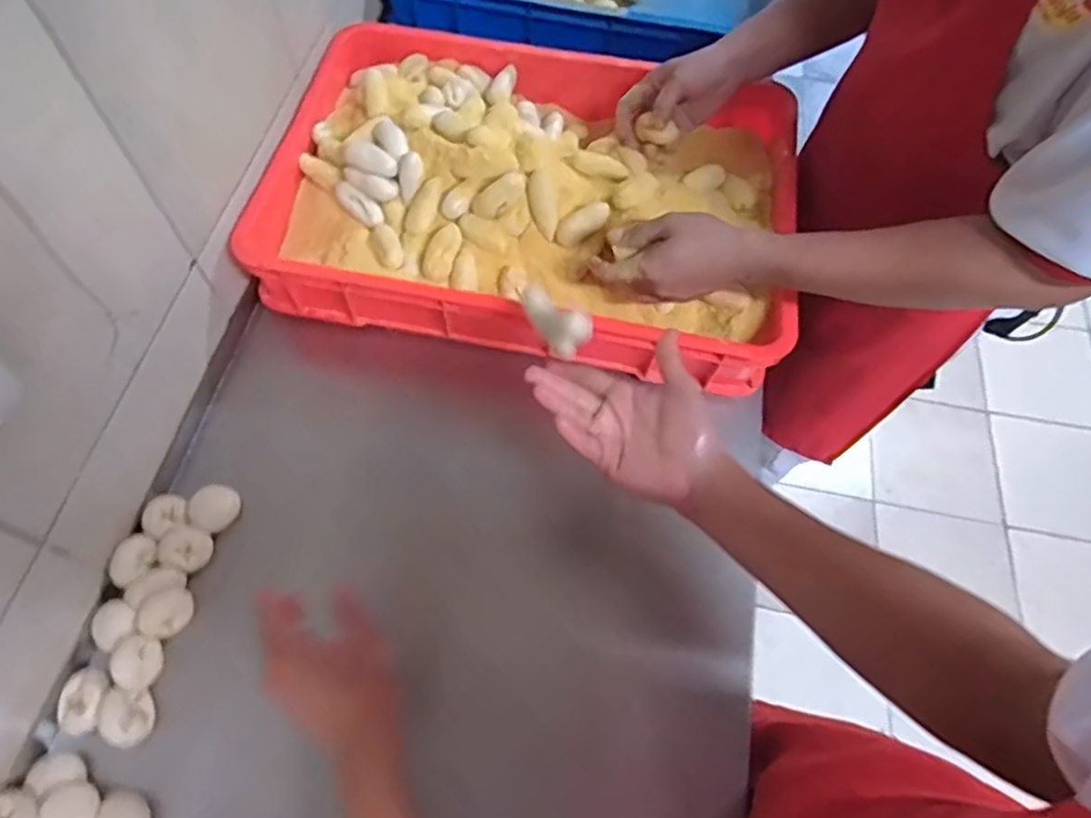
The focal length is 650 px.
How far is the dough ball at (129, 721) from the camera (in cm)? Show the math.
Edge pixels: (121, 688), (121, 748)
True span ≈ 5.3 cm
Span in the image = 748 - 688 = 60 px
Depth = focal length * true span / span in the image = 650 * 5.3 / 60 = 57.4 cm
